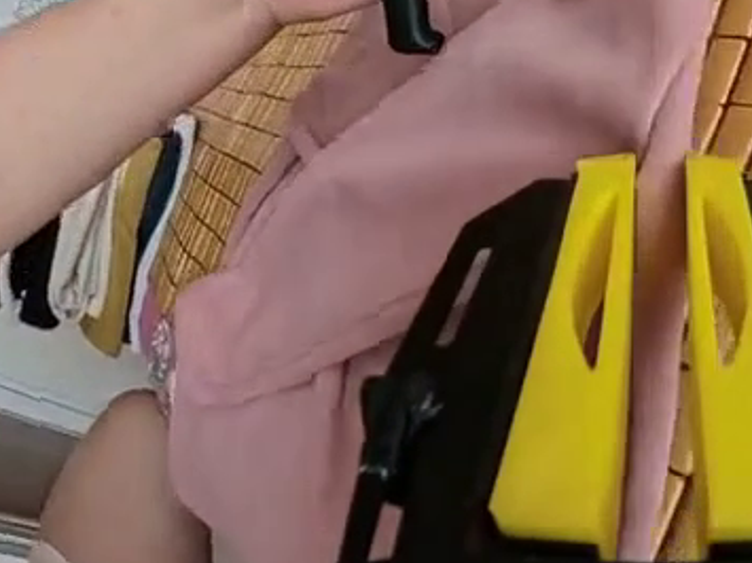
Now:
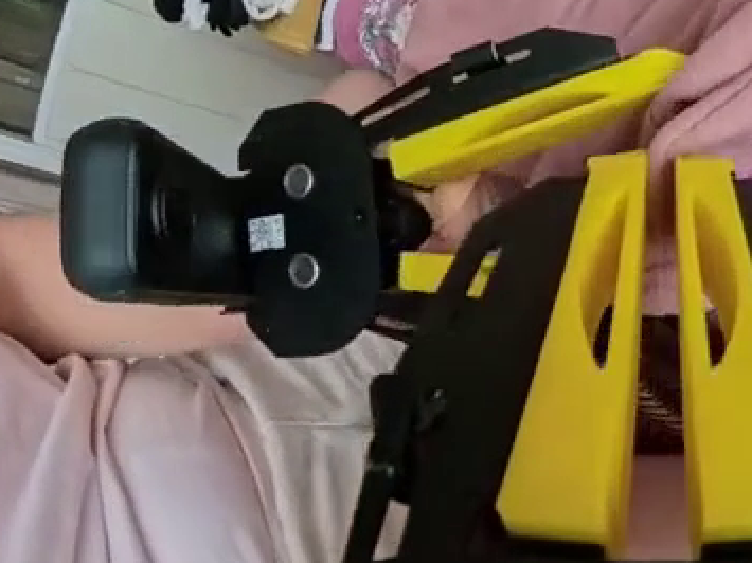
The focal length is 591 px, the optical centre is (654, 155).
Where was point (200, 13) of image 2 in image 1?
[14, 308]
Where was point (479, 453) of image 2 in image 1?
on the gripper
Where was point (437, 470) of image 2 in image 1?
on the gripper
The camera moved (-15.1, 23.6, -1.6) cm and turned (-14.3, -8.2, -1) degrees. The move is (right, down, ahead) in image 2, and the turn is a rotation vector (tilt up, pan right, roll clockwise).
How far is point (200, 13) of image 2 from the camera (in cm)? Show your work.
Same point in image 1: (14, 308)
Lens distortion: too large to triangulate
Depth by eye ~ 63.6 cm
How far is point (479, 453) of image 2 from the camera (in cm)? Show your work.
Same point in image 1: it moves with the camera, so can't triangulate
Depth by eye ~ 6.4 cm
